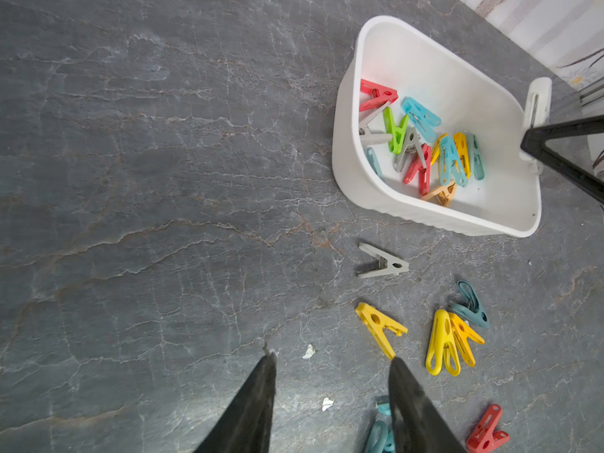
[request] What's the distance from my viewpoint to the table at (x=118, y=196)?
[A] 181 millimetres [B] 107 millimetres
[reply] [A]
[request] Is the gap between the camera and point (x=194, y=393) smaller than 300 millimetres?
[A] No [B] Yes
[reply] [B]
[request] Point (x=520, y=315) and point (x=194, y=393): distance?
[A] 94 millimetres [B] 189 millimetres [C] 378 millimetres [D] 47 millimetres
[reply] [C]
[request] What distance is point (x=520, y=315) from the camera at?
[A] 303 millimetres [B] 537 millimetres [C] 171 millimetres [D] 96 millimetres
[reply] [A]
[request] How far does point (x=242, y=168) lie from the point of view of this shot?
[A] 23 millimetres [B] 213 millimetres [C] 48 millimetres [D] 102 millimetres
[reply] [B]
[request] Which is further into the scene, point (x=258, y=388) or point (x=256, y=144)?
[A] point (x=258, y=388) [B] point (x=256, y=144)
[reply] [B]
